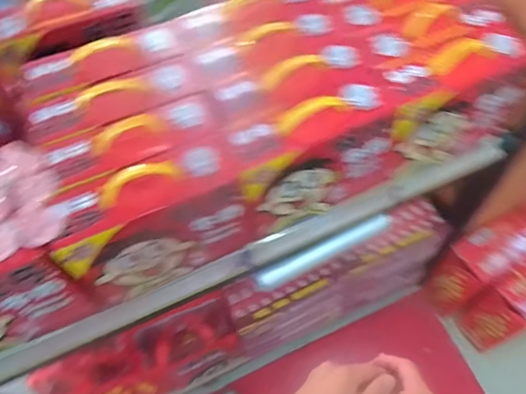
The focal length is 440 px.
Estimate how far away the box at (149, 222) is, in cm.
68.1
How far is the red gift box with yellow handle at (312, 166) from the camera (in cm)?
75.0
